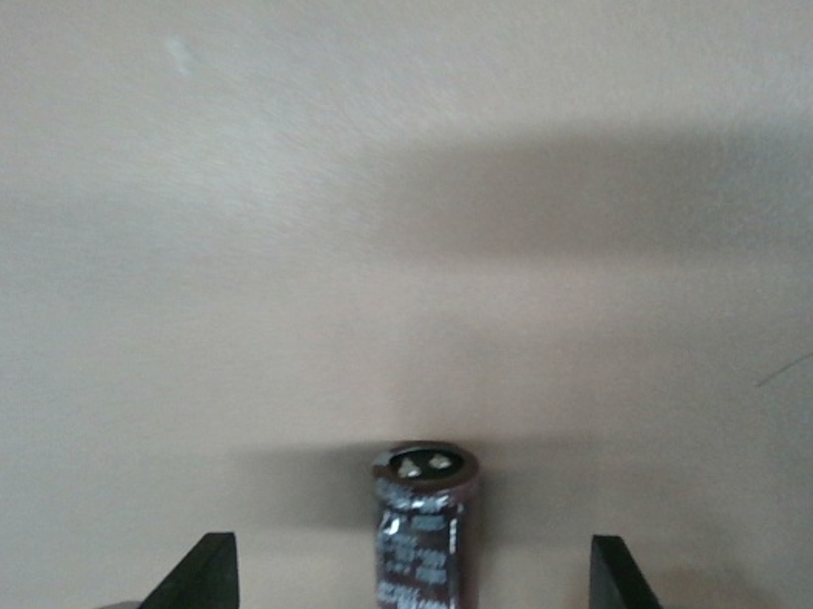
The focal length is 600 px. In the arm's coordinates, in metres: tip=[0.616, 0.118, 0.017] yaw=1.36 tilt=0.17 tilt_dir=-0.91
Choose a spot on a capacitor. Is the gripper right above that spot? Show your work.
Capacitor: pixel (422, 557)
Going straight down, the gripper lands at: (413, 568)
Gap right in the picture ~ 0.004 m
Gap up in the picture ~ 0.007 m
Picture right, in the arm's axes = (cos(yaw), sin(yaw)) = (cos(1.36), sin(1.36)) = (0.209, 0.978)
Picture up, in the arm's axes = (-sin(yaw), cos(yaw)) = (-0.978, 0.209)
Move = gap right * picture right + gap up * picture up = 0.004 * (0.209, 0.978) + 0.007 * (-0.978, 0.209) = (-0.006, 0.005) m
Target = tip + move = (0.616, 0.118) + (-0.006, 0.005) = (0.610, 0.123) m
Length of the move = sqrt((-0.006)**2 + 0.005**2) = 0.008 m
Lined up (within 0.02 m)? 0.008 < 0.02, so yes
